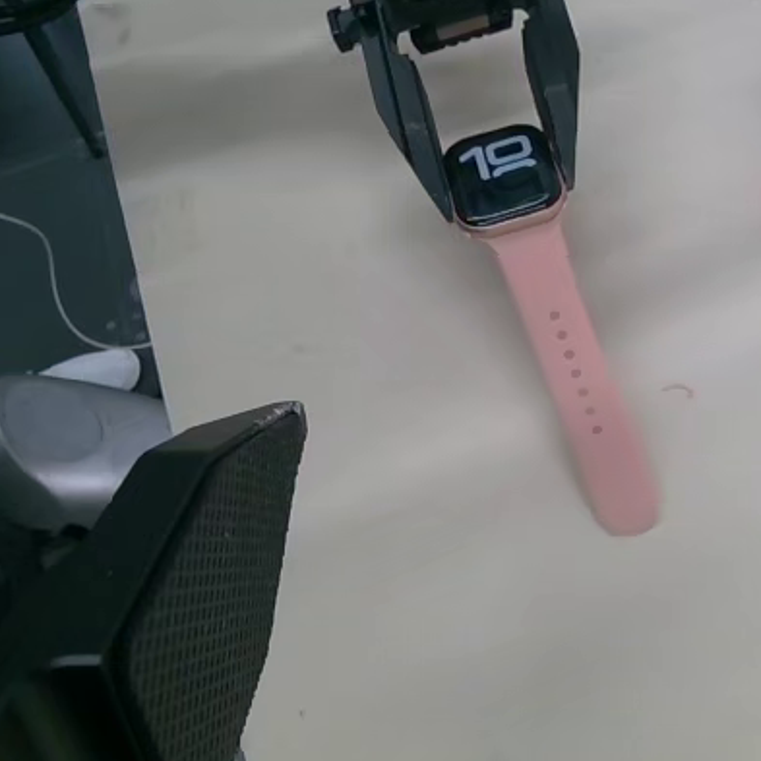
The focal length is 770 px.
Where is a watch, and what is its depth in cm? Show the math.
Location: (508, 192)
Edges: (487, 135), (621, 535)
Size in pixels = sqrt((621 - 487)^2 + (535 - 135)^2) = 422 px
Physical size ≈ 13.3 cm
Depth = focal length * physical size / size in pixels = 770 * 13.3 / 422 = 24.3 cm
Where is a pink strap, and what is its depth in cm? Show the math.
Location: (533, 256)
Edges: (523, 229), (634, 534)
Size in pixels = sqrt((634 - 523)^2 + (534 - 229)^2) = 325 px
Physical size ≈ 10.3 cm
Depth = focal length * physical size / size in pixels = 770 * 10.3 / 325 = 24.4 cm
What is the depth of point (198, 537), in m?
0.07
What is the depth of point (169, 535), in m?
0.07
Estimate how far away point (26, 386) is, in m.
0.43
